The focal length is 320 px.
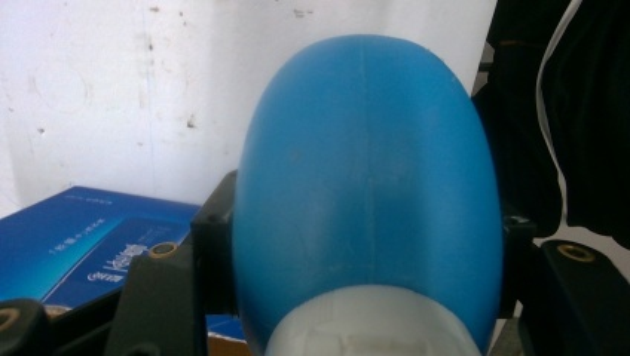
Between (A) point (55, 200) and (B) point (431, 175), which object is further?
(A) point (55, 200)

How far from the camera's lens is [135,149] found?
32.4 centimetres

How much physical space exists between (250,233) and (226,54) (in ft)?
0.854

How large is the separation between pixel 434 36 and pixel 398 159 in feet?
0.841

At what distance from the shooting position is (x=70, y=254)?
0.239 m

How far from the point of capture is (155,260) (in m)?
0.069

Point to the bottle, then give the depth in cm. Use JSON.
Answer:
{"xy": [364, 162], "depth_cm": 6.6}

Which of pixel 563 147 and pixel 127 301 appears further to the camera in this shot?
pixel 563 147

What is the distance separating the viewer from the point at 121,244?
25.8 centimetres

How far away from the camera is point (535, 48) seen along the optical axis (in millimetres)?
379

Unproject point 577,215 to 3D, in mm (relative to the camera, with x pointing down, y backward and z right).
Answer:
(48, -408, 334)

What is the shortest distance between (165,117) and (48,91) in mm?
114

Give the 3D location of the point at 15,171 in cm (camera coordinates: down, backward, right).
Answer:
(-0.8, -33.9, -31.7)

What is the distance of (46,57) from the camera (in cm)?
29.6

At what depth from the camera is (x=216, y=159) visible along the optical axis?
0.324 meters

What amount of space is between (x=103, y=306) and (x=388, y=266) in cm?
6.1

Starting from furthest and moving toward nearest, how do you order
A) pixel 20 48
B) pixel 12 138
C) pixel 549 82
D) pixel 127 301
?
pixel 549 82 > pixel 12 138 > pixel 20 48 > pixel 127 301

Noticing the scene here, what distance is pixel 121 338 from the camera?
0.165 feet
